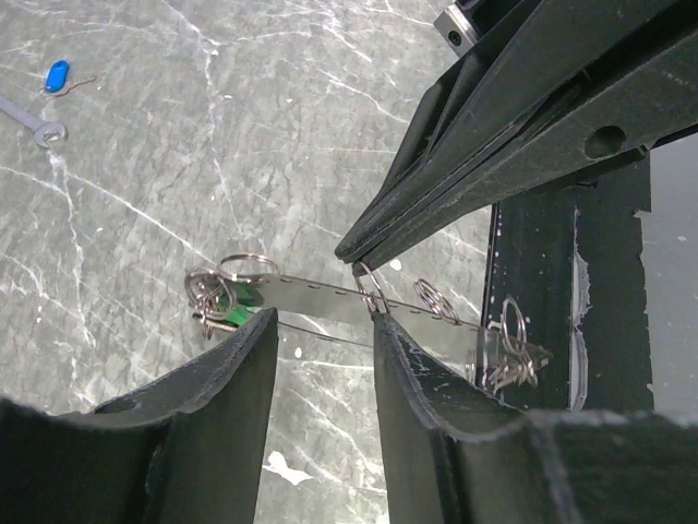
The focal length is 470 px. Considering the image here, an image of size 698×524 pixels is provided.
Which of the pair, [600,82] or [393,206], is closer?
[600,82]

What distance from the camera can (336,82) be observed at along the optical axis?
49.3cm

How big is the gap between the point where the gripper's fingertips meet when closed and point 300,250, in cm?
25.9

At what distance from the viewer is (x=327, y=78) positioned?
0.497 meters

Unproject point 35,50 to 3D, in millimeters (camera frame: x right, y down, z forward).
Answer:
(-378, -254, 559)

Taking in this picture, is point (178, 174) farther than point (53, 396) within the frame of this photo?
Yes

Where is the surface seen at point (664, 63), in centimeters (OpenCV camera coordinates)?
(7.1, -4.4, 10.5)

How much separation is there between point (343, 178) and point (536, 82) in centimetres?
32.4

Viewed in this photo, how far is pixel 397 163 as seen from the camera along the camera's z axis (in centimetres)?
16.7

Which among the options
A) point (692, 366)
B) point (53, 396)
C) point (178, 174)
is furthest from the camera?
point (178, 174)

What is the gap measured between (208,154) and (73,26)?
0.295 m

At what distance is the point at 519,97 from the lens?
0.121 meters

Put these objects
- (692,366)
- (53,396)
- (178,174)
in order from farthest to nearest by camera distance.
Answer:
(178,174)
(53,396)
(692,366)

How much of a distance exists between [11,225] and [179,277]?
7.37 inches

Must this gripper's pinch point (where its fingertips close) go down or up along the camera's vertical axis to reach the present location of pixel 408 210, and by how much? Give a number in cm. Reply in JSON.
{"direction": "up", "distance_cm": 3.4}

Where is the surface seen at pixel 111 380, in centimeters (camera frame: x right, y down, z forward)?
(-18.6, 9.3, 36.5)

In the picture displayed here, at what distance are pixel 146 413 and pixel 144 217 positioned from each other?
1.315 ft

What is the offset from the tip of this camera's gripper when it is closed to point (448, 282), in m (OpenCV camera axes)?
(0.088, -0.002, 0.232)

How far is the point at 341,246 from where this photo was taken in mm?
159

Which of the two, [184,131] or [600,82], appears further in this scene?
[184,131]

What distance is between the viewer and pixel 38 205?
45.0cm

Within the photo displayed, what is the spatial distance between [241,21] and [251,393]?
554 millimetres

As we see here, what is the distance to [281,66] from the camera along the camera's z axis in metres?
0.512

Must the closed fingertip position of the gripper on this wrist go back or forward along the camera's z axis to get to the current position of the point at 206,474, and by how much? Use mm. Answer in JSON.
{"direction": "back", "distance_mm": 76}

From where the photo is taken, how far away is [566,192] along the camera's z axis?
0.406m

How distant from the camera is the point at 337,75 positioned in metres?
0.498

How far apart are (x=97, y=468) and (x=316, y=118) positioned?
0.457 metres
